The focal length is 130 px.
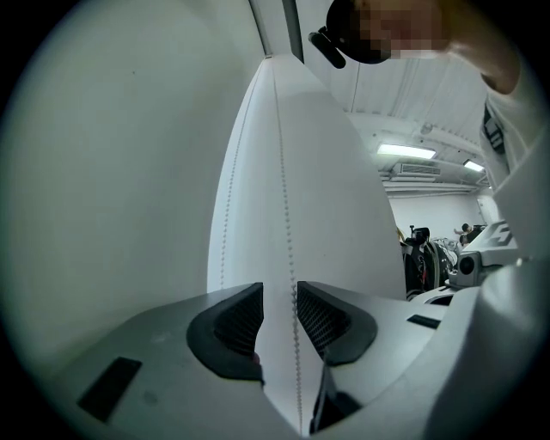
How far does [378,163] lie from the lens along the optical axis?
5.953ft

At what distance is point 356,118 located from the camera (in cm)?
111.9
